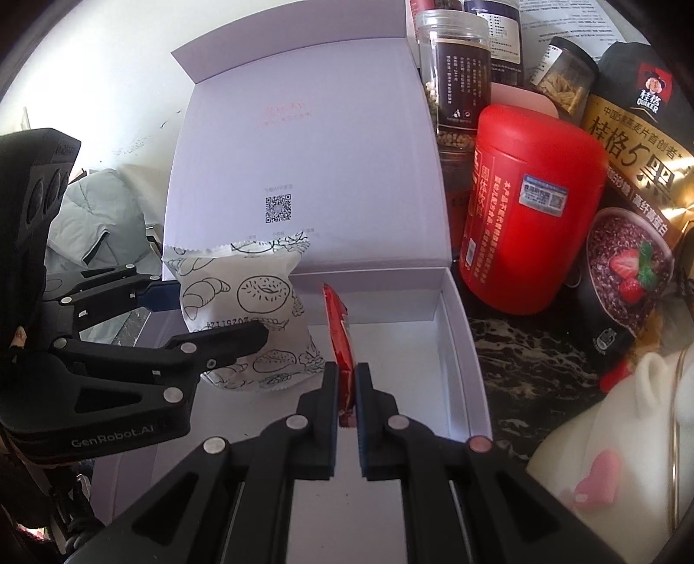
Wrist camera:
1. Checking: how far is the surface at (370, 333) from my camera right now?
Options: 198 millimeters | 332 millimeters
198 millimeters
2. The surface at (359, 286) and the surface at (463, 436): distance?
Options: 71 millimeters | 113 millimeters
113 millimeters
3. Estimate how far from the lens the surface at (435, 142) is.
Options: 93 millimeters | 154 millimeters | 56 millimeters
154 millimeters
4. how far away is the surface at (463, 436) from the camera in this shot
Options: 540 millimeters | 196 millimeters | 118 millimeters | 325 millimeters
118 millimeters
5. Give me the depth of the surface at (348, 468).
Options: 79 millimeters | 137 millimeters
137 millimeters
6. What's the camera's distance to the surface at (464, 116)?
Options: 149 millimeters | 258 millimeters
149 millimeters
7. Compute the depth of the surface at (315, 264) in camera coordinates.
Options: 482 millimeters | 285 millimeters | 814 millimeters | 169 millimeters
169 millimeters
